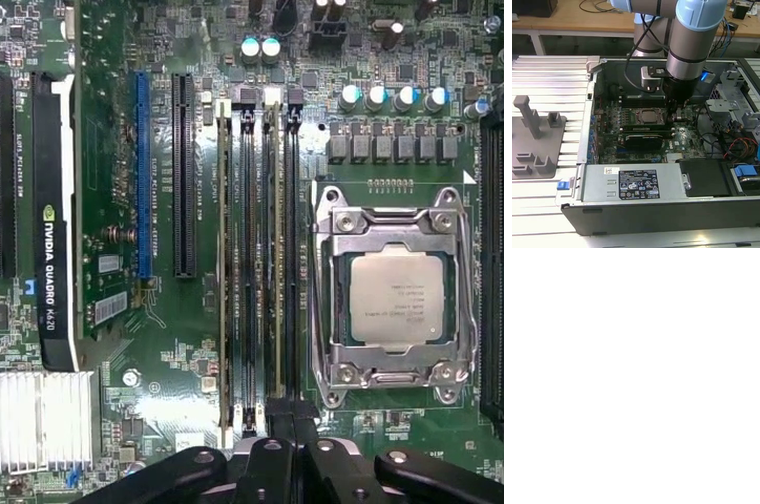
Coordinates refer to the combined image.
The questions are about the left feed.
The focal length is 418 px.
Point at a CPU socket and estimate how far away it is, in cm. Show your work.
Position in the image: (397, 300)
Endpoints: (393, 208), (393, 387)
Apparent size = 387 - 208 = 179 px
True size ≈ 8.3 cm
Depth = focal length * true size / apparent size = 418 * 8.3 / 179 = 19.4 cm
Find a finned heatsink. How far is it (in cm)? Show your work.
Position in the image: (40, 418)
Endpoints: (42, 372), (44, 470)
Apparent size = sqrt((44 - 42)^2 + (470 - 372)^2) = 98 px
True size ≈ 4.4 cm
Depth = focal length * true size / apparent size = 418 * 4.4 / 98 = 18.8 cm
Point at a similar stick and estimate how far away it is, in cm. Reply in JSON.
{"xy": [223, 263], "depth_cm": 18.2}
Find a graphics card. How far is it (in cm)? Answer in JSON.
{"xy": [53, 210], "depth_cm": 12.0}
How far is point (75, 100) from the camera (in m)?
0.121
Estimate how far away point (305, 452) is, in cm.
11.6
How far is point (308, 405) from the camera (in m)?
0.151
